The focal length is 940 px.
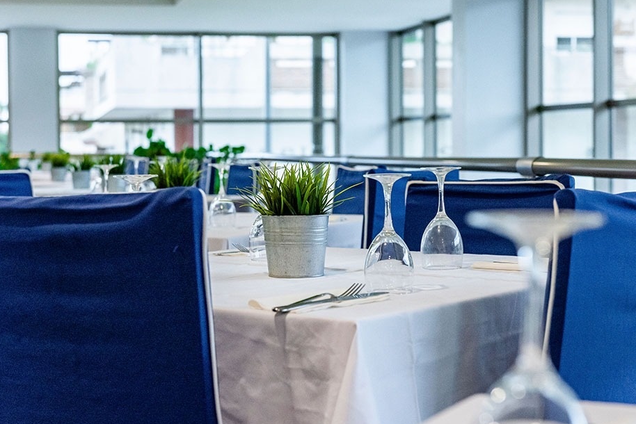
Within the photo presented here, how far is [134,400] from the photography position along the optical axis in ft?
4.03

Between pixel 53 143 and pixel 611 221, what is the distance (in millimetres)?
11828

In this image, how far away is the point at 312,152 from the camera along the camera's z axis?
13401 mm

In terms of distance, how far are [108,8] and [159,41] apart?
6.01 ft

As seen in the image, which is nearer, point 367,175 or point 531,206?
point 367,175

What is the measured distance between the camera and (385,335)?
1346mm

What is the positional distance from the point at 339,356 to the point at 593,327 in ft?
1.21

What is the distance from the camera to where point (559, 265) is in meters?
1.32

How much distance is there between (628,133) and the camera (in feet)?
27.9

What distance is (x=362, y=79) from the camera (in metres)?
13.1

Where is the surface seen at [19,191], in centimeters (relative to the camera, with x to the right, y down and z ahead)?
(-115, -8, 358)

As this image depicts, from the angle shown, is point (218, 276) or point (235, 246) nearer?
point (218, 276)

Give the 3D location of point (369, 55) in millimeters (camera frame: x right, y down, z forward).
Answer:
(722, -2186, 13039)

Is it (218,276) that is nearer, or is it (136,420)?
(136,420)

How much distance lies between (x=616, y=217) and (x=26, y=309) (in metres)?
0.86

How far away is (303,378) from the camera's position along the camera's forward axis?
1.38 metres

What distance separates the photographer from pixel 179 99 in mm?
12872

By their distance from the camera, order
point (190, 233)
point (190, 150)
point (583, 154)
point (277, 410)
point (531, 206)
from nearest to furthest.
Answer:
point (190, 233) < point (277, 410) < point (531, 206) < point (190, 150) < point (583, 154)

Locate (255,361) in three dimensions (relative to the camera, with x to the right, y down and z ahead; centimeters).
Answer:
(-10, 23, 145)

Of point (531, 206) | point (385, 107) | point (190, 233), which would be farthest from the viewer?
point (385, 107)

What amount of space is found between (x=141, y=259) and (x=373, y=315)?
345mm

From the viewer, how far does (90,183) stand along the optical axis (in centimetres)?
614

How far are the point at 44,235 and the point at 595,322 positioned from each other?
787 millimetres
